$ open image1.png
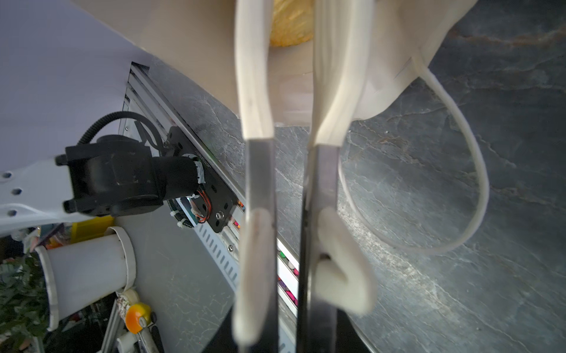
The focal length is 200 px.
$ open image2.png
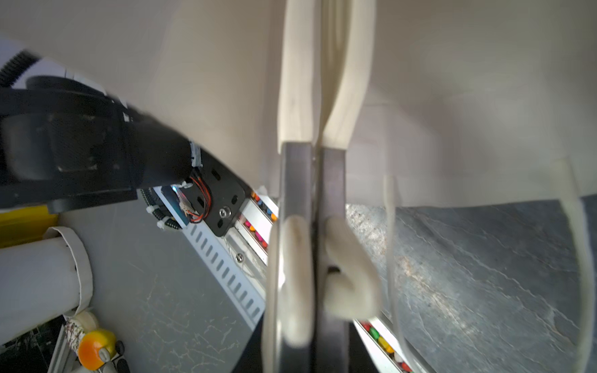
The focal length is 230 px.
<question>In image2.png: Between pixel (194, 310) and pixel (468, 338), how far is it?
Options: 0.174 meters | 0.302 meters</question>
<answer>0.302 meters</answer>
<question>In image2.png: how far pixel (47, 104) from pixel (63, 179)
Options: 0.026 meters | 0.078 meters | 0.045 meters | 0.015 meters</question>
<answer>0.045 meters</answer>
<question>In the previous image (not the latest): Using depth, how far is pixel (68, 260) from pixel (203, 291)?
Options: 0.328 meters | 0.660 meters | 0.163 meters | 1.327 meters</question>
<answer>0.328 meters</answer>
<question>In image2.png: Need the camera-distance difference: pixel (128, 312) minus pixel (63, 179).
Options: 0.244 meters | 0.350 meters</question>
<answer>0.244 meters</answer>
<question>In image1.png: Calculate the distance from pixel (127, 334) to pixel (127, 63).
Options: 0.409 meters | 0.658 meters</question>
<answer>0.658 meters</answer>
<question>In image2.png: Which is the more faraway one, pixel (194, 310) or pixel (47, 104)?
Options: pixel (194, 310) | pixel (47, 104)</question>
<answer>pixel (194, 310)</answer>
